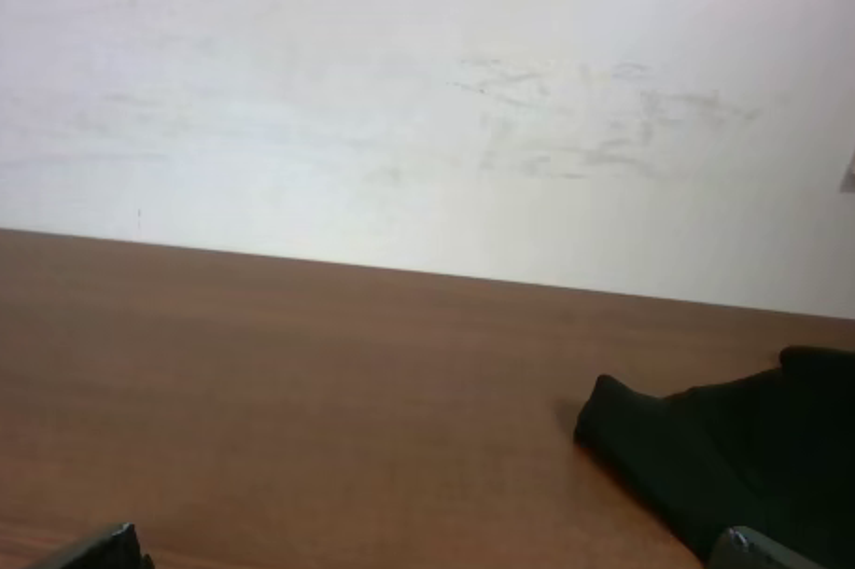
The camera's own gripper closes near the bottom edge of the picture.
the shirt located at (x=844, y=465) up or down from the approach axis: down
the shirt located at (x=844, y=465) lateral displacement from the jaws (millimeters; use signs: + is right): 276
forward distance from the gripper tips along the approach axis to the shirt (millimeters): 256
